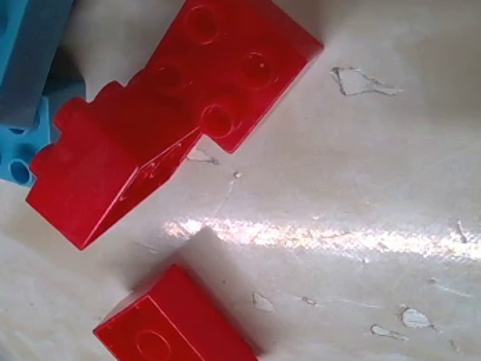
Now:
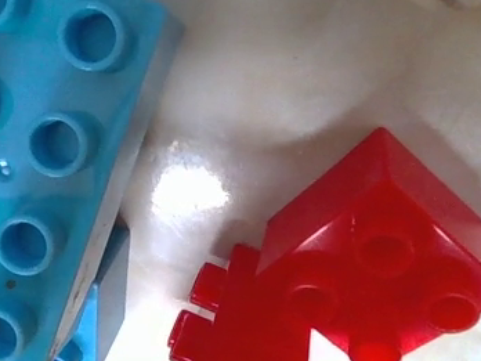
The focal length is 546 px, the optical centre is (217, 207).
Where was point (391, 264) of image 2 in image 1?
[212, 36]
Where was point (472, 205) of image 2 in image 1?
[305, 27]
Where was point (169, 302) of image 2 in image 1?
hidden
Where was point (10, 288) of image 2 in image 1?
out of view
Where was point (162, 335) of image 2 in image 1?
hidden
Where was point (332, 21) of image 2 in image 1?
out of view
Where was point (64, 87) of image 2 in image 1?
out of view
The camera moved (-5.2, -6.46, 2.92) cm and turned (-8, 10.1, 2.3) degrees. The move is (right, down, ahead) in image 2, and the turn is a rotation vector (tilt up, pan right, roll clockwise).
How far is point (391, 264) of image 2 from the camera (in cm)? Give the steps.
In image 1: (212, 36)
Lens distortion: small
Without the rotation = (212, 36) rotated by (8, -10.1, -2.3) degrees = (102, -54)
Shift in y = -54 - 264 = -318 px
Pixels from centre = -54 - 207 = -261 px
Depth = (focal length * move down - pixels from centre * move ahead) / shift = (546 * (-6.46) - (-261) * 2.92) / (-318) = (-3527.16 - (-762.12)) / (-318) = -2765.04 / (-318) = 8.7 cm
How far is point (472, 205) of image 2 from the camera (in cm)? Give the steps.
In image 1: (305, 27)
Lens distortion: small
Without the rotation = (305, 27) rotated by (8, -10.1, -2.3) degrees = (201, -61)
Shift in x = 201 - 472 = -271 px
Pixels from centre = 201 - 217 = -16 px
Depth = (focal length * move right - pixels from centre * move ahead) / shift = (546 * (-5.2) - (-16) * 2.92) / (-271) = (-2839.2 - (-46.72)) / (-271) = -2792.48 / (-271) = 10.3 cm
